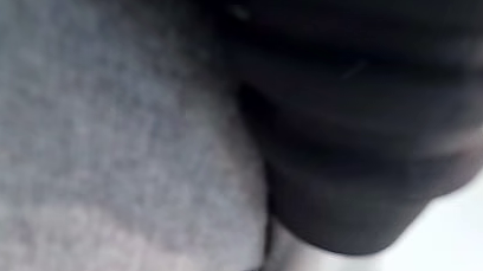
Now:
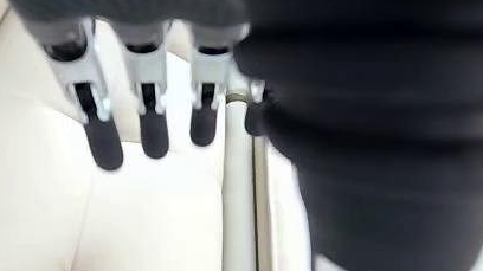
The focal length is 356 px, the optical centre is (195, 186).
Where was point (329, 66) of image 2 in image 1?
on the gripper
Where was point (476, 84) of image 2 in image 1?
on the gripper
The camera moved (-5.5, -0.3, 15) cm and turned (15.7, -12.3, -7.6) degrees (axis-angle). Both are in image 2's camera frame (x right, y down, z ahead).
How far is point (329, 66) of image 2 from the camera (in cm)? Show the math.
Match in image 1: it moves with the camera, so can't triangulate
Estimated depth ≈ 5.0 cm
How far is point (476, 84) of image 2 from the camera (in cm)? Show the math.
Match in image 1: it moves with the camera, so can't triangulate
Estimated depth ≈ 4.6 cm
